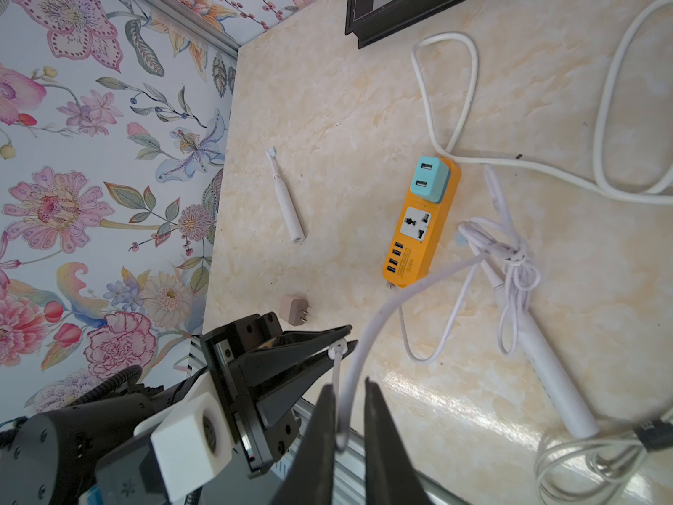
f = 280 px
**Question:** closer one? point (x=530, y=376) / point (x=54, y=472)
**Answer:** Point (x=54, y=472)

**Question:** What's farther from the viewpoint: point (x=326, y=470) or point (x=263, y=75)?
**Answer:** Point (x=263, y=75)

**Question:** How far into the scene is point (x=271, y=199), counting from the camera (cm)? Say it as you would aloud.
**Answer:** Sixty centimetres

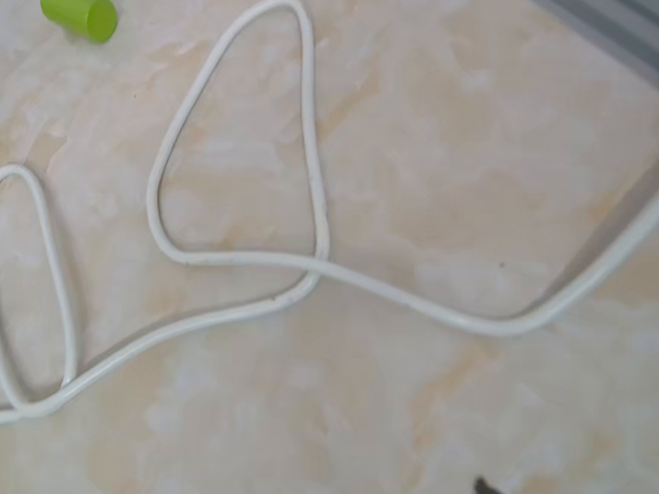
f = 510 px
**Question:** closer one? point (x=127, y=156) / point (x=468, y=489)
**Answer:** Point (x=468, y=489)

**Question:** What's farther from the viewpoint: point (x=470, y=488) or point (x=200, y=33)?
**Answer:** Point (x=200, y=33)

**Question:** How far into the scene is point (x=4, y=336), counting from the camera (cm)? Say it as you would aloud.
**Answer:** Twenty-nine centimetres

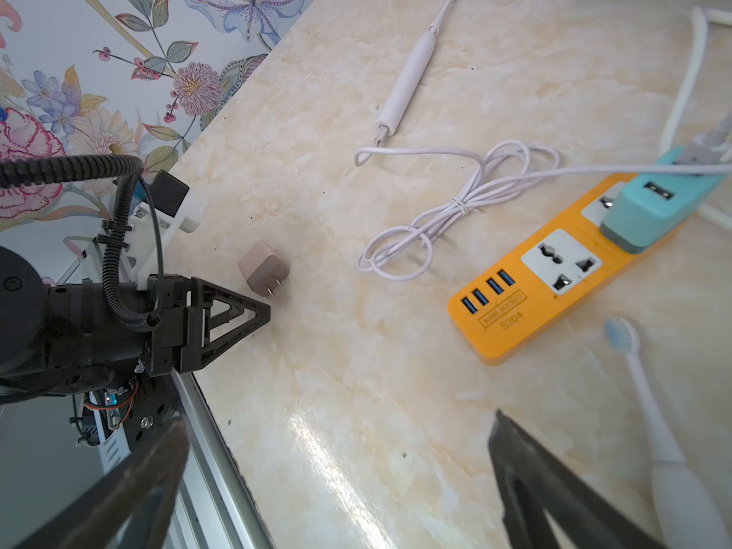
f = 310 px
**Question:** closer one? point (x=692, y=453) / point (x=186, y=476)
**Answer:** Point (x=692, y=453)

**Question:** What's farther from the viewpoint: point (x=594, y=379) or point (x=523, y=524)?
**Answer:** Point (x=594, y=379)

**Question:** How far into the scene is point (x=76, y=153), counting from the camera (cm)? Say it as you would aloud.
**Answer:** Forty-six centimetres

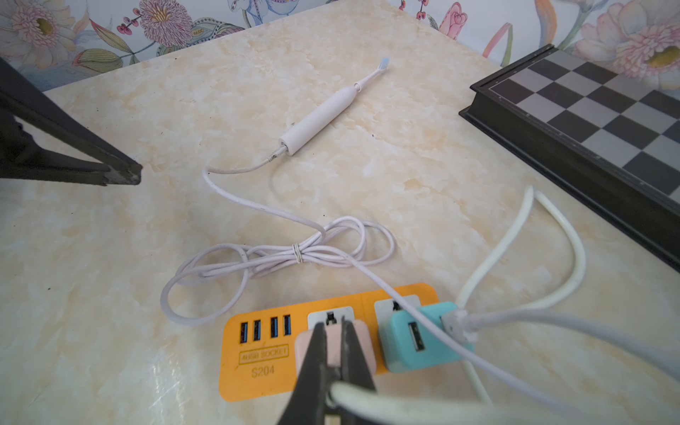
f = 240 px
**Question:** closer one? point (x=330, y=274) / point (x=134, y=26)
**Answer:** Point (x=330, y=274)

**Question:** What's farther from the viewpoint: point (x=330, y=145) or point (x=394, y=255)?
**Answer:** Point (x=330, y=145)

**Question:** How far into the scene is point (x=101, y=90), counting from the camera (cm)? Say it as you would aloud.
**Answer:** Forty centimetres

